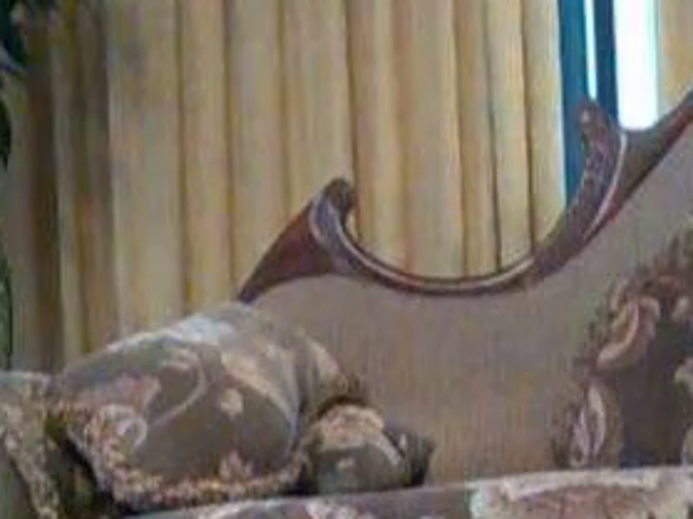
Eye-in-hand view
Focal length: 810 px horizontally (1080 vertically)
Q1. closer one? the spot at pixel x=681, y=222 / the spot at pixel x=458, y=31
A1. the spot at pixel x=681, y=222

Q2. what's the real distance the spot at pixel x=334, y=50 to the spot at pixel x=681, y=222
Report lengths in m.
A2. 1.23m

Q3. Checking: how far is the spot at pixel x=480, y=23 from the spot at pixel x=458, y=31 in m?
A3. 0.07m

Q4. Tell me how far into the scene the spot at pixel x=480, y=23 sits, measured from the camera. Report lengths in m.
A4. 2.40m

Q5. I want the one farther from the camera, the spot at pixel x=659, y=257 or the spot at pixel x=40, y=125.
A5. the spot at pixel x=40, y=125

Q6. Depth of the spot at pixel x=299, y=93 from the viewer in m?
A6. 2.57m

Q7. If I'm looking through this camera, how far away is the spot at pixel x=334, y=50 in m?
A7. 2.54m

